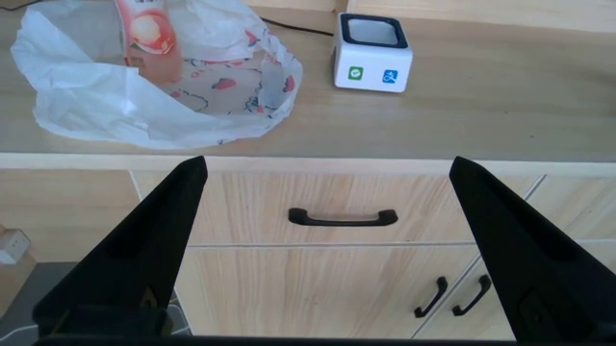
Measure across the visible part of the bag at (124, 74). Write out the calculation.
Physical size: about 25.4 cm
Endpoints: (23, 74), (302, 74)
Size in pixels = 302 - 23 = 279 px
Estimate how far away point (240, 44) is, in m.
0.44
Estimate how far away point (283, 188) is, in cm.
34.3
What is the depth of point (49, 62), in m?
0.22
